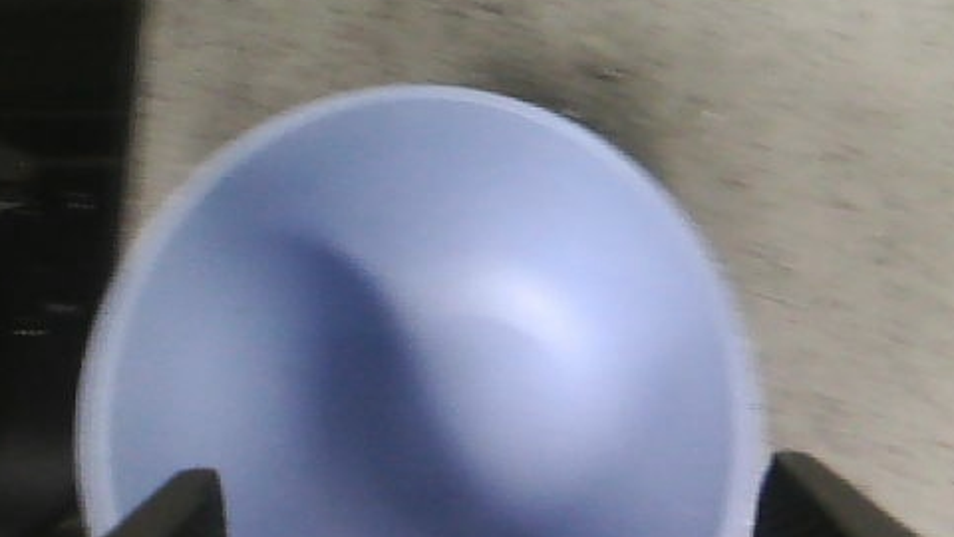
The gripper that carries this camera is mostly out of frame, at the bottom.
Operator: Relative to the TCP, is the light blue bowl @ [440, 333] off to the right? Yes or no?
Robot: no
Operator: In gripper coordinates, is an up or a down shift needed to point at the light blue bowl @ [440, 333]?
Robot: down
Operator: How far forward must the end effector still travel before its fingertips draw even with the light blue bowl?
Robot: 15.8 centimeters
